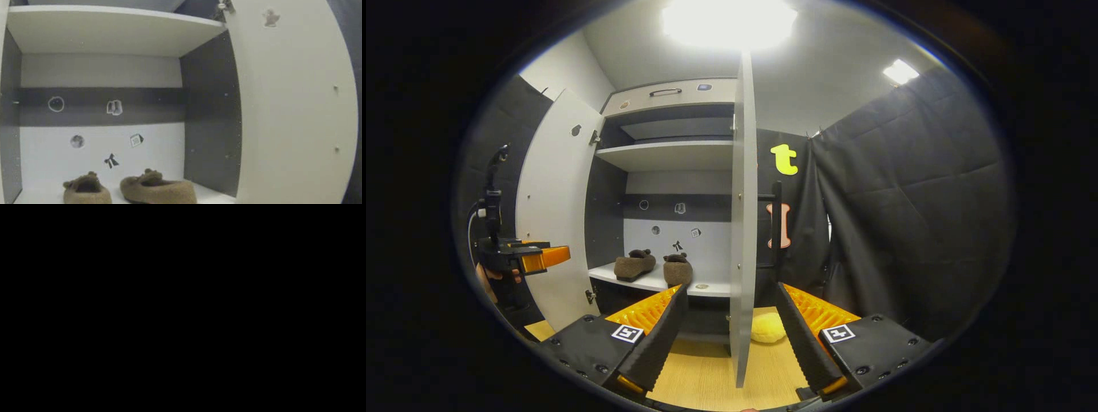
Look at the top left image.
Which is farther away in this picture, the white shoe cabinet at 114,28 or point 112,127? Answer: point 112,127
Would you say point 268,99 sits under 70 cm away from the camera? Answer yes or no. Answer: yes
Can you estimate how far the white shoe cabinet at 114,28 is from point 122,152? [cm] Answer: 37.2 cm
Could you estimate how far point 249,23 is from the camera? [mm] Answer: 499 mm
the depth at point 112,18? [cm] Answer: 42.1 cm
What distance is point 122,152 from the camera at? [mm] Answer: 597 mm
